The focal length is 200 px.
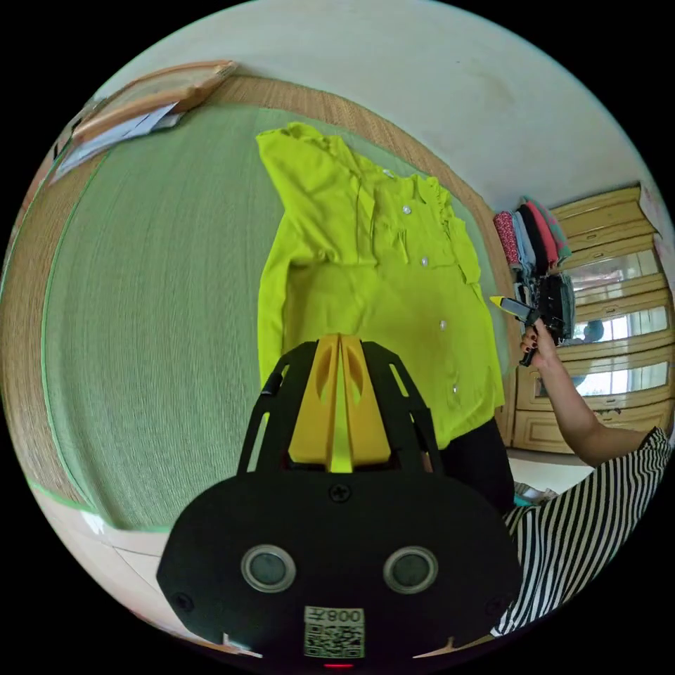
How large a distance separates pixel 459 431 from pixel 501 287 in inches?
25.80

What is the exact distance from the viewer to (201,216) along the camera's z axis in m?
0.149

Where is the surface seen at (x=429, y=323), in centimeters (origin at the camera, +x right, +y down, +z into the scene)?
(14.4, -3.4, 29.6)

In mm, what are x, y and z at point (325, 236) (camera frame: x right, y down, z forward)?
(-16, -125, 211)

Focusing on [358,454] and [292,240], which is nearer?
[358,454]

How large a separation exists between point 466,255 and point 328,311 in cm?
40.4

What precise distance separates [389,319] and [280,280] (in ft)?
0.486

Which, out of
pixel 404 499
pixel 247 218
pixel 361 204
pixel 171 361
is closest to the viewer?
pixel 404 499

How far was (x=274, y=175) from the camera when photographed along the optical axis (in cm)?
18.5

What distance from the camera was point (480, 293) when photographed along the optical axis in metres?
0.411

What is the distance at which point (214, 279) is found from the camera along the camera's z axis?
15.7cm

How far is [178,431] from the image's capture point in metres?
0.146

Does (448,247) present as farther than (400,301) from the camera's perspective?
Yes

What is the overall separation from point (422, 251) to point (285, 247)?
0.818 feet

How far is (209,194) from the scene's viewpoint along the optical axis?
15.1 centimetres

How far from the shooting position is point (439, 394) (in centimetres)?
29.2

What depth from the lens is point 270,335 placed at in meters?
0.178

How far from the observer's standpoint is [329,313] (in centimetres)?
22.1

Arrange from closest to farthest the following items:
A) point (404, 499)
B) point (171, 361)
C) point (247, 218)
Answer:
1. point (404, 499)
2. point (171, 361)
3. point (247, 218)

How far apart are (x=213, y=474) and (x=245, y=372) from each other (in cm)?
12.4

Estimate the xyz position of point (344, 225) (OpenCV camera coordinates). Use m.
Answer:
(0.006, -0.153, 0.228)

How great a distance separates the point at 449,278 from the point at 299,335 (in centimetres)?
32.4

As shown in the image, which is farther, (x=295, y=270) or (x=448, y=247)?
(x=448, y=247)
